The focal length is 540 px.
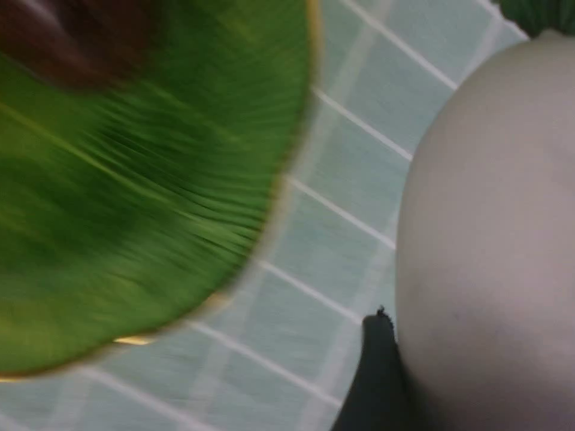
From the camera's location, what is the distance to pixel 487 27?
9.57 inches

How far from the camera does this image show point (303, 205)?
23.5cm

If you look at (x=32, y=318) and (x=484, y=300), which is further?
(x=32, y=318)

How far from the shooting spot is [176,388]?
233mm

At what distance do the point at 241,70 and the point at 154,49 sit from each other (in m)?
0.035

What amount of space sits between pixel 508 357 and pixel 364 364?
0.023 m

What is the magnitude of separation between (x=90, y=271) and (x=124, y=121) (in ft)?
0.199

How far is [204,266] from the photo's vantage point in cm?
22.6

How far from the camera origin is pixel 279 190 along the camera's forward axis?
0.766ft

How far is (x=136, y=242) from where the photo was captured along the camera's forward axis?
0.220 meters

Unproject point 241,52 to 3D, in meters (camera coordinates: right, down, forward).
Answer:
(-0.019, -0.067, 0.225)

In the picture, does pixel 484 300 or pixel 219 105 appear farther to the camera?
pixel 219 105

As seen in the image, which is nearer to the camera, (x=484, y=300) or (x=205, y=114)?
(x=484, y=300)

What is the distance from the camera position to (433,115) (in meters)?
0.243

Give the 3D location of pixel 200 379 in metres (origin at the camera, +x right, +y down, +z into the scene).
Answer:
(-0.037, 0.071, 0.234)

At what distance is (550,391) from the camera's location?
0.082 m

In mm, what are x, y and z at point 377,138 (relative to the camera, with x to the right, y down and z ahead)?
(39, -34, 239)

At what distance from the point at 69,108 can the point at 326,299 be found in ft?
0.428

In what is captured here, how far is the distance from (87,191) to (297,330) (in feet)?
0.344

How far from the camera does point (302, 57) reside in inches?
8.99

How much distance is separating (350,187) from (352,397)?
161 mm
